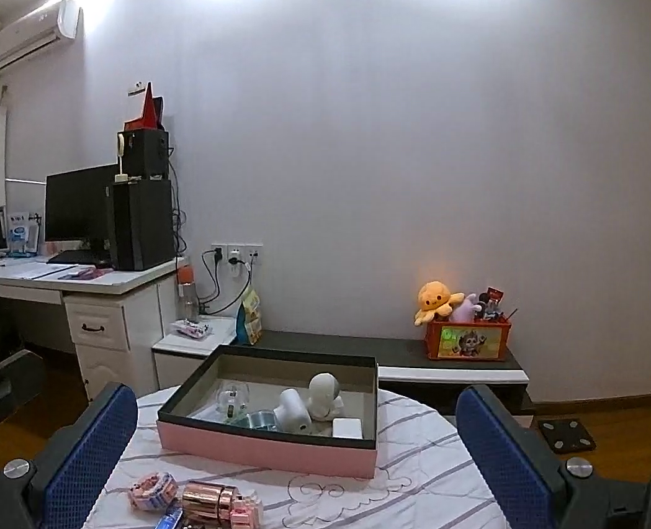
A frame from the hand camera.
Question: How far away does the surface at (388, 295) sit from the point where this was shot?
Answer: I'd estimate 5.3 ft.

Question: Depth of the surface at (494, 428) from the viewer?
Answer: Roughly 0.3 ft.

Question: For this image, determine the depth of the surface at (388, 38).
Answer: 4.7 ft.

